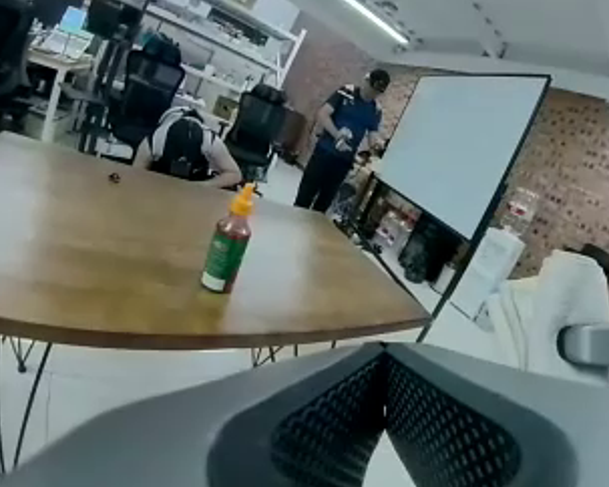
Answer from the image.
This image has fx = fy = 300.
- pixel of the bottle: (224, 246)
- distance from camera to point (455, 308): 9 ft
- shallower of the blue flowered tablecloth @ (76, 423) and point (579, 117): blue flowered tablecloth not found
